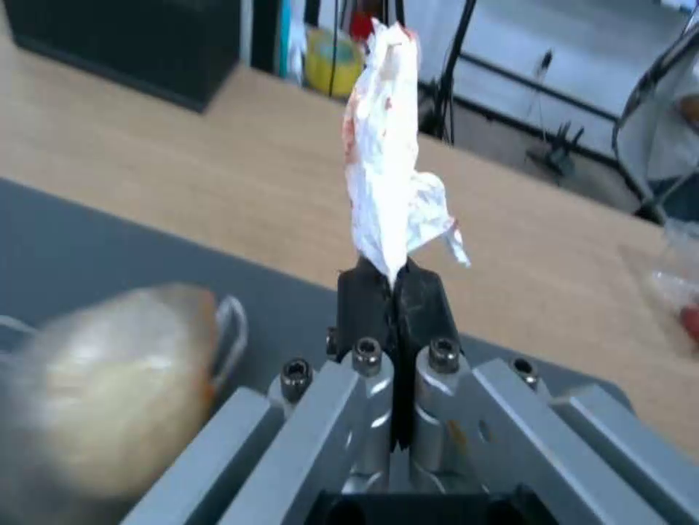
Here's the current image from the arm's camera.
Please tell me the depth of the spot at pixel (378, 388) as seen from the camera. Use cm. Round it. 9 cm.
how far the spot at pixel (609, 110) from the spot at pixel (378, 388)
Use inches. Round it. 126 in.
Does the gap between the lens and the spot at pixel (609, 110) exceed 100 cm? Yes.
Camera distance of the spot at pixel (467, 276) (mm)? 344 mm.
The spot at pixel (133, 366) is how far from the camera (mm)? 150 mm.
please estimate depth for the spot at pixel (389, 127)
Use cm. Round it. 12 cm.
